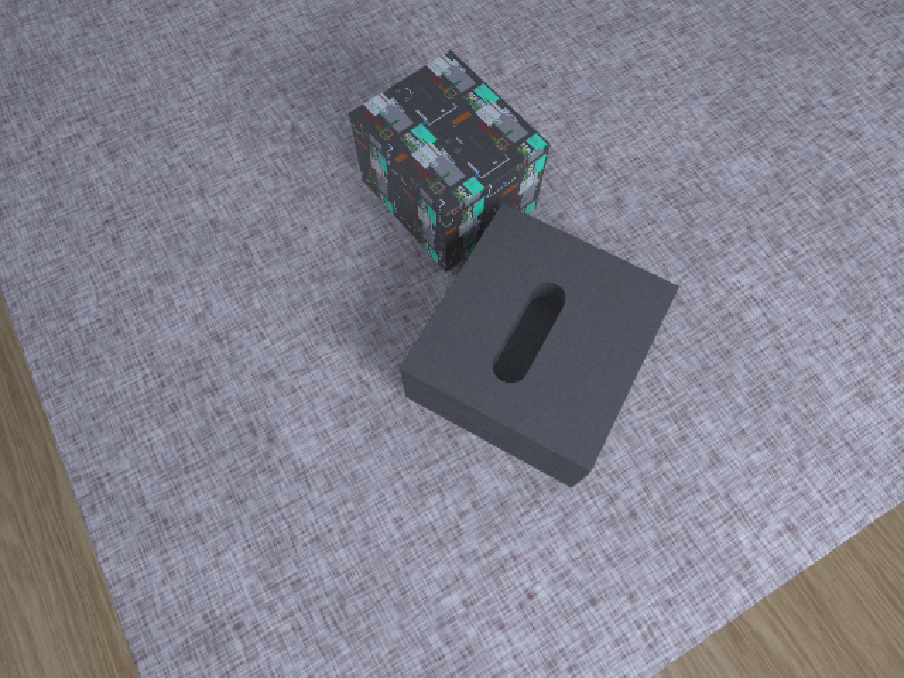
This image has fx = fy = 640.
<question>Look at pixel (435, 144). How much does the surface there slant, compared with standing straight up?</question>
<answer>approximately 90°</answer>
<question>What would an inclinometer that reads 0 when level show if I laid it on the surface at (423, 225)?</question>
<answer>approximately 90°</answer>
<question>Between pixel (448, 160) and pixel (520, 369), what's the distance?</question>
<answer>approximately 172 mm</answer>
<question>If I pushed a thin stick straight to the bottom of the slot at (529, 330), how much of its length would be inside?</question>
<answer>approximately 26 mm</answer>
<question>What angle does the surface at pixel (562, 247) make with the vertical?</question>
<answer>approximately 90°</answer>
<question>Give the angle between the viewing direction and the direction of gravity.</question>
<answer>approximately 22°</answer>
